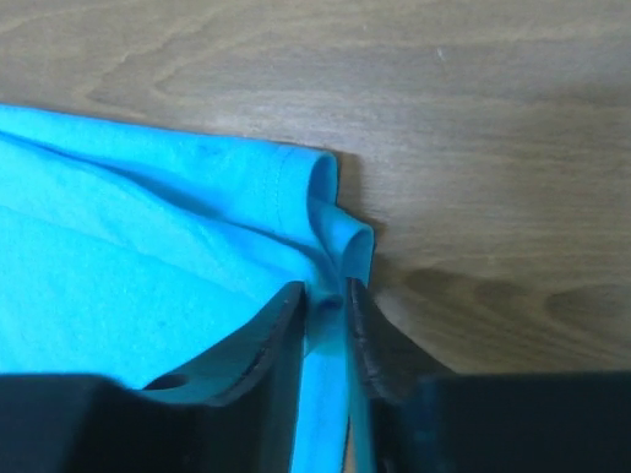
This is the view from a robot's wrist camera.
Question: Given the turquoise cloth @ (93, 250) and the spot at pixel (480, 455), return the one farther from the camera.
Answer: The turquoise cloth @ (93, 250)

Question: Could you check which is nearer to the camera, the spot at pixel (319, 15) or the spot at pixel (207, 385)?
Answer: The spot at pixel (207, 385)

Question: What's the distance from my viewpoint to the spot at pixel (413, 113), in centimetres? A rough figure will do. Say it as you would aloud.
Answer: Sixteen centimetres

Question: Measure how far the turquoise cloth @ (93, 250) and the spot at pixel (319, 15) are from each other. Report lengths in centimetres. A rough figure will do. Say it as you would aloud.
Answer: Fifteen centimetres

Question: Please give distance of the spot at pixel (480, 455) from the spot at pixel (143, 259). Report lengths in centimetres. A rough figure will do. Say it as you would aloud.
Answer: Twenty centimetres

Question: How distant is the spot at pixel (207, 385) from the spot at pixel (38, 134), in centimetres? A rough figure will do. Say it as you would aloud.
Answer: Twenty centimetres

